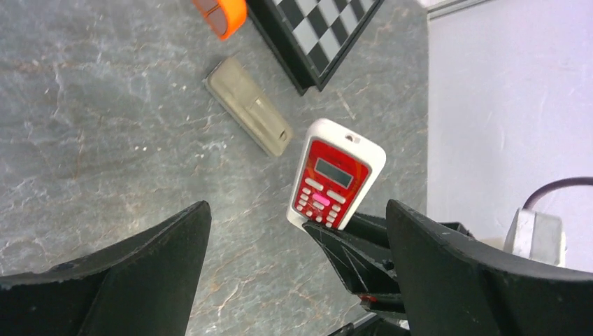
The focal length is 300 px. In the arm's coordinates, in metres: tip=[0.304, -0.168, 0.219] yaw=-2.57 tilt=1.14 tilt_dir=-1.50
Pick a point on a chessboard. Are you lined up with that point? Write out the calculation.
Chessboard: at (310, 28)
Going straight down, the gripper lands at: (146, 194)
Error right in the picture: about 0.190 m
Error up in the picture: about 0.216 m
Picture right, in the arm's axes = (cos(yaw), sin(yaw)) = (cos(-2.57), sin(-2.57)) = (-0.841, -0.541)
Picture up, in the arm's axes = (-sin(yaw), cos(yaw)) = (0.541, -0.841)
Move = error right * picture right + error up * picture up = 0.190 * (-0.841, -0.541) + 0.216 * (0.541, -0.841) = (-0.043, -0.284) m
Target = tip + move = (0.304, -0.168) + (-0.043, -0.284) = (0.261, -0.452) m
Distance to move = sqrt((-0.043)^2 + (-0.284)^2) = 0.287 m
Lined up (within 0.02 m)? 0.287 >= 0.02, so no
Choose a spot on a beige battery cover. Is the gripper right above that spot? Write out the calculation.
Beige battery cover: at (231, 85)
Going straight down, the gripper lands at: (146, 194)
Error right in the picture: about 0.081 m
Error up in the picture: about 0.118 m
Picture right, in the arm's axes = (cos(yaw), sin(yaw)) = (cos(-2.57), sin(-2.57)) = (-0.841, -0.541)
Picture up, in the arm's axes = (-sin(yaw), cos(yaw)) = (0.541, -0.841)
Move = error right * picture right + error up * picture up = 0.081 * (-0.841, -0.541) + 0.118 * (0.541, -0.841) = (-0.004, -0.143) m
Target = tip + move = (0.304, -0.168) + (-0.004, -0.143) = (0.300, -0.311) m
Distance to move = sqrt((-0.004)^2 + (-0.143)^2) = 0.143 m
Lined up (within 0.02 m)? 0.143 >= 0.02, so no
